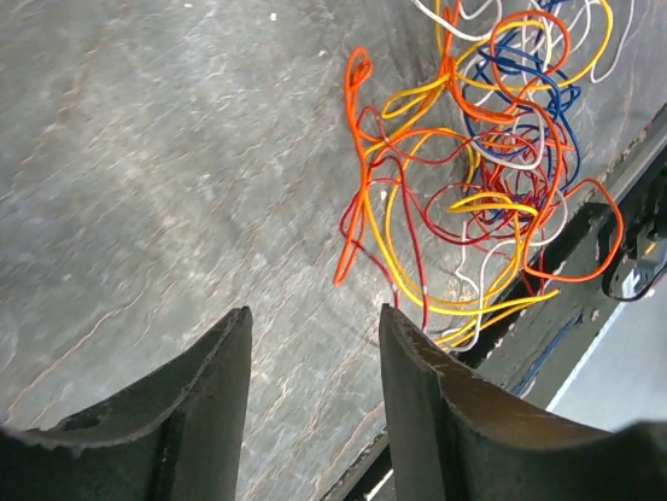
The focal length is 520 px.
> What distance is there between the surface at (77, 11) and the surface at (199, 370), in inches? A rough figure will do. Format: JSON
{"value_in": 5}
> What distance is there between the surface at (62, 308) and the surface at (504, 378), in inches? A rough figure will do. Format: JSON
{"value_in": 12}
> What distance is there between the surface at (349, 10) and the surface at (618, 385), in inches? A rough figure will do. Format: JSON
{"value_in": 20}
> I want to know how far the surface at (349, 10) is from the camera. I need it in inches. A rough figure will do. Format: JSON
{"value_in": 8}
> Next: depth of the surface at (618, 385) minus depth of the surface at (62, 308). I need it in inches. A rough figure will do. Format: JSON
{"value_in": 15}
